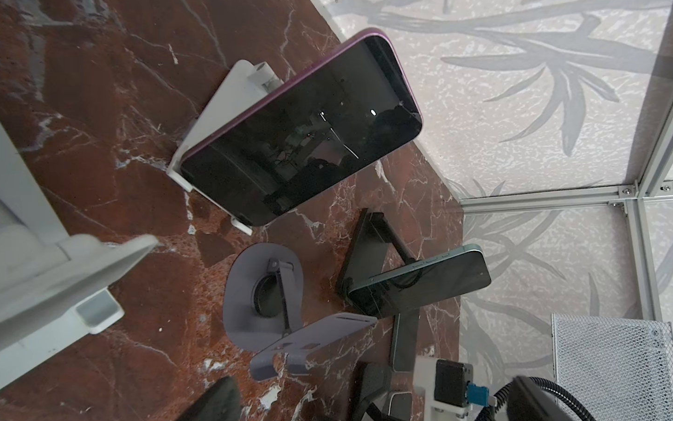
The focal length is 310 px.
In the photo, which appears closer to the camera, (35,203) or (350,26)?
(35,203)

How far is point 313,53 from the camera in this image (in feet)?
1.141

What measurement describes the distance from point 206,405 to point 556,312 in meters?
0.787

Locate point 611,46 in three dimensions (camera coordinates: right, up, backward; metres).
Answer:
(0.353, 0.197, -0.364)

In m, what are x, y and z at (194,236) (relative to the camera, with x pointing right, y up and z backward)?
(-0.098, -0.017, -0.233)

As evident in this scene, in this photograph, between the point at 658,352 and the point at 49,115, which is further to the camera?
the point at 658,352

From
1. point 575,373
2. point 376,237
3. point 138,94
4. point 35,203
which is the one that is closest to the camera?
point 35,203

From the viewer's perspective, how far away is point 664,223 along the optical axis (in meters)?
0.572

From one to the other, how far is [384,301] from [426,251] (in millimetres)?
250

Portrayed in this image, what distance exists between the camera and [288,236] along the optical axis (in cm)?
30.2

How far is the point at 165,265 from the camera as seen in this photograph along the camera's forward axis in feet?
0.711

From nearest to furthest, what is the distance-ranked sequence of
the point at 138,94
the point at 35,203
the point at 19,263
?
the point at 19,263
the point at 35,203
the point at 138,94

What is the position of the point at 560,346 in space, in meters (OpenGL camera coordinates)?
(0.439, -0.249, -0.555)

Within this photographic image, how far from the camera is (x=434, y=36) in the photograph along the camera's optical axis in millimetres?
408

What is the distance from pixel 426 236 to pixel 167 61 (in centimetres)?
46.5

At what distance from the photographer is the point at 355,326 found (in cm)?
23.6

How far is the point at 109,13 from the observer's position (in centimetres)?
20.4

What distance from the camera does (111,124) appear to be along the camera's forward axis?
0.658ft

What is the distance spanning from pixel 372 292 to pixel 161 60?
0.257m

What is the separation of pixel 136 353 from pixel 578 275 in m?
0.796

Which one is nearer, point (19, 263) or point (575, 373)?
point (19, 263)

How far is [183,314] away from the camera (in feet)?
0.733

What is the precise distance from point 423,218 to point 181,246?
43.1 cm
